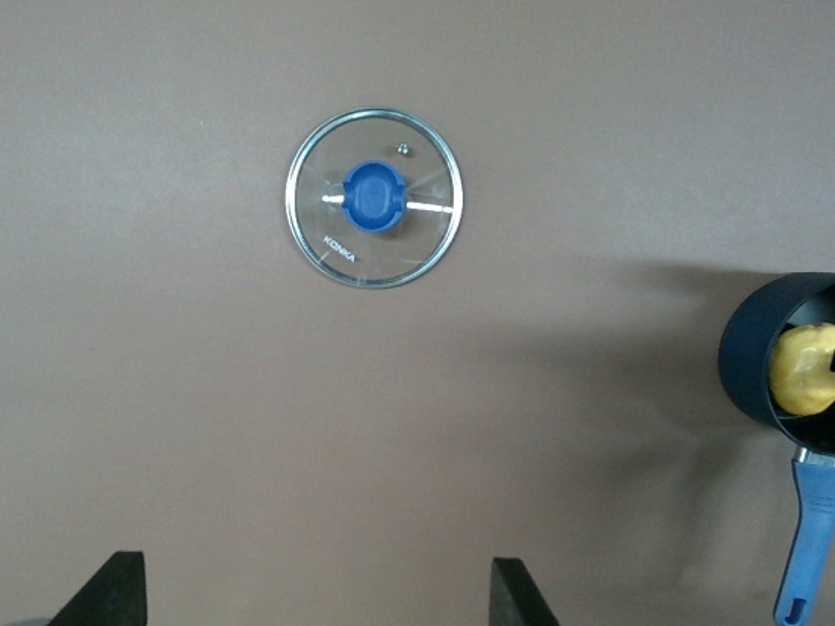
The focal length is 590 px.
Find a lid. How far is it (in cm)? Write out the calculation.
Pixel: (372, 180)
Edges: (374, 108), (374, 286)
Apparent size = 286 - 108 = 178 px
Physical size ≈ 17.1 cm
Depth = focal length × physical size / apparent size = 590 × 17.1 / 178 = 56.7 cm
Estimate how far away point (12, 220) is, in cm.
59.4
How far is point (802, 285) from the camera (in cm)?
53.2
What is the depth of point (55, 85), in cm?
56.7
